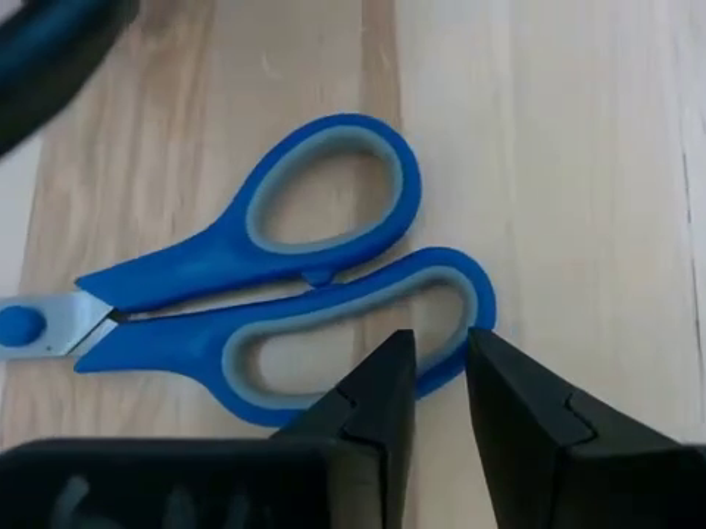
the spot at pixel <124, 254> ↔ the spot at pixel <536, 406> distance (millimeters): 114
nearest pick (the spot at pixel <239, 394>, the spot at pixel <224, 78>): spot at pixel <239, 394>
the spot at pixel <536, 406> depth (from camera) (millimeters): 66
the spot at pixel <140, 115> to the spot at pixel <224, 78> straight line (millimeters): 26
the spot at pixel <140, 115> depth (millimeters): 143
the spot at pixel <296, 93> camera range (millimeters): 140
dist the spot at pixel <130, 99> to the spot at pixel <296, 93> (millimeters): 48
